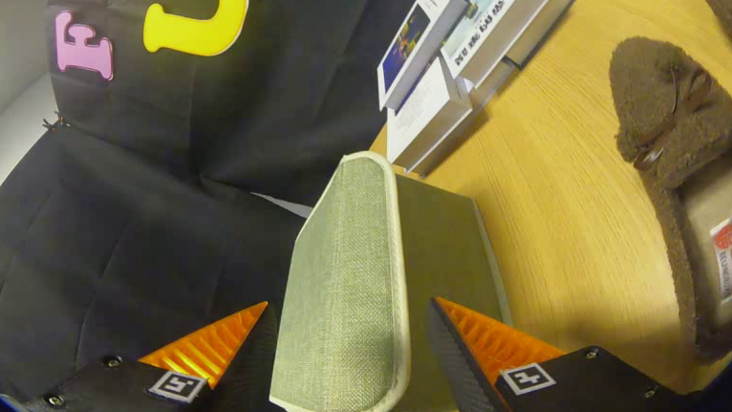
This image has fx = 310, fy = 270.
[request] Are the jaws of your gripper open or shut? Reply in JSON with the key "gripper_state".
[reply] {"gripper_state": "open"}
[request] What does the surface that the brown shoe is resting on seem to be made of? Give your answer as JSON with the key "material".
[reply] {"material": "wood"}
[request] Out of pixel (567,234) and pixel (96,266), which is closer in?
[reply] pixel (567,234)
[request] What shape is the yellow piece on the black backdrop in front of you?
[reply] Like a letter U
